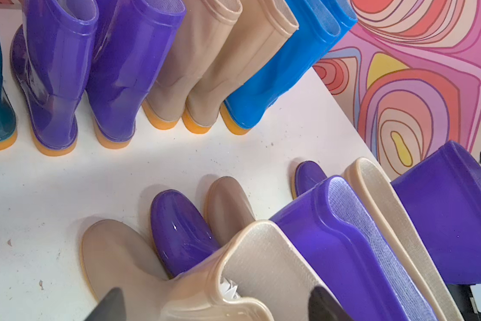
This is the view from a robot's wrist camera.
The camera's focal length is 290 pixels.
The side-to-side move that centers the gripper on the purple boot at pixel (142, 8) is 7.0 centimeters to the left.
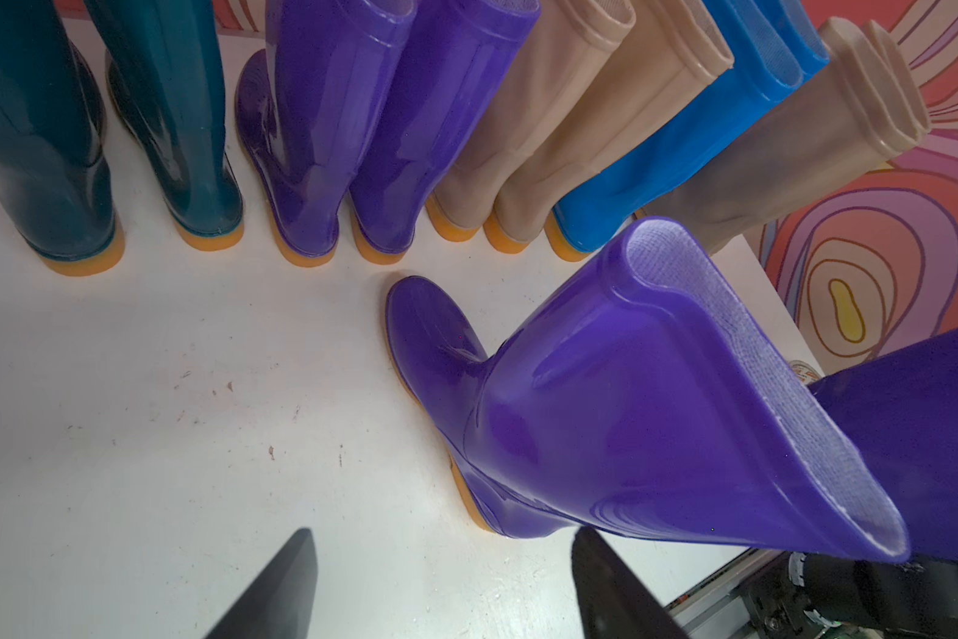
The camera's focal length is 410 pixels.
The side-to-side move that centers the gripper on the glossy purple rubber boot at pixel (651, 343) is 9.2 centimeters to the right.
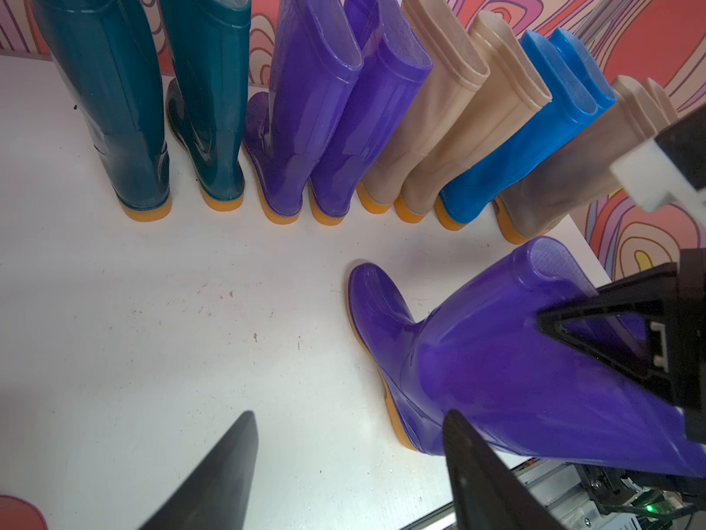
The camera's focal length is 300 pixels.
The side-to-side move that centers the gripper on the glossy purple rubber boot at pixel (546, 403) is 15.0 centimeters to the right.
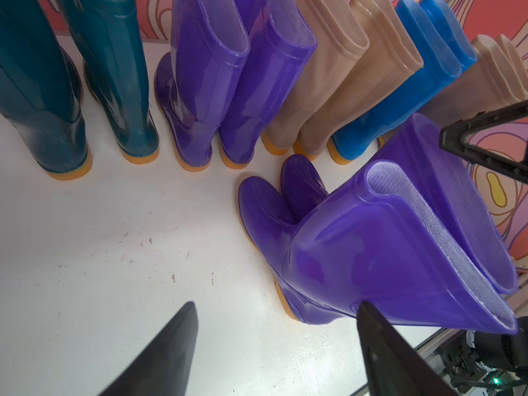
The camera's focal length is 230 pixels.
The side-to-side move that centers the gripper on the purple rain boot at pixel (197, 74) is 7.7 centimeters to the left.
